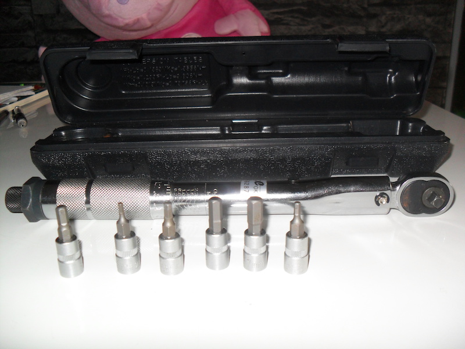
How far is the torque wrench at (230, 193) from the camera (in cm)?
29.0
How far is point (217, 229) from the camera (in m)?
0.23
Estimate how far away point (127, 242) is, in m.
0.23
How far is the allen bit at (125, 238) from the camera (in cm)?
23.7
